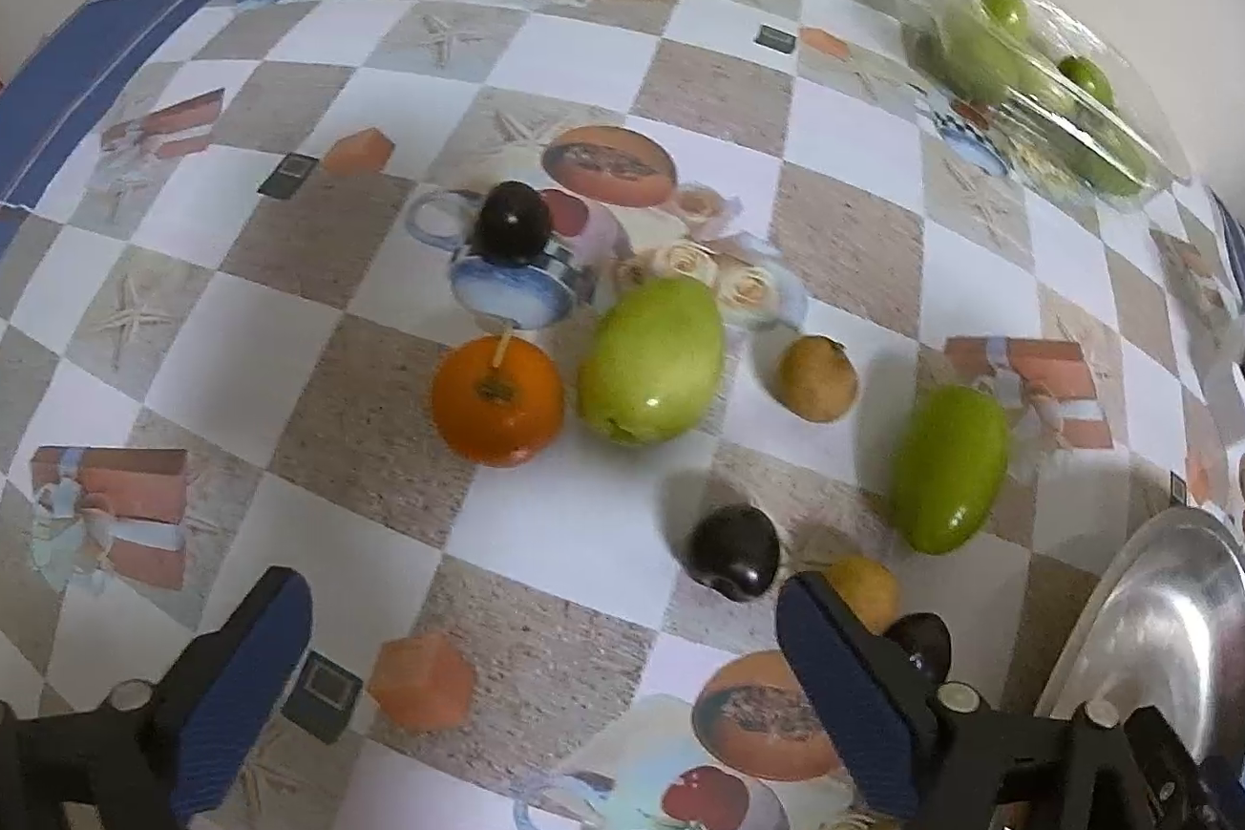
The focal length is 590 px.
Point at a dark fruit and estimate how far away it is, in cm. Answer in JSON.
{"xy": [731, 547], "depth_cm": 14.3}
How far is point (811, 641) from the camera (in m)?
0.092
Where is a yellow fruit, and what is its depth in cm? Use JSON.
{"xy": [859, 582], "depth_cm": 13.7}
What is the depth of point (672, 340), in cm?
14.9
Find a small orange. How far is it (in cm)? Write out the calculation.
Position in the image: (504, 414)
Endpoints: (431, 397), (563, 406)
Span in pixels = √((563 − 431)² + (406 − 397)²) = 132 px
Physical span ≈ 3.5 cm
Depth = focal length × physical span ÷ span in pixels = 590 × 3.5 ÷ 132 = 15.6 cm
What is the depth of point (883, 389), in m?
0.175
